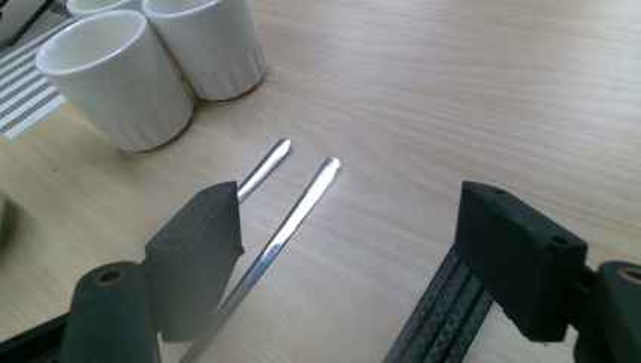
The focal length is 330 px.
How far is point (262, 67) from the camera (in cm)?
24.1
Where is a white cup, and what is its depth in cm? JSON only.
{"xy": [100, 61], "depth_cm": 16.8}
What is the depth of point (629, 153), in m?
0.165
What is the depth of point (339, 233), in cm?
16.5
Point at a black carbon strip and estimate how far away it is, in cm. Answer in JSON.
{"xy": [437, 335], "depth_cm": 13.0}
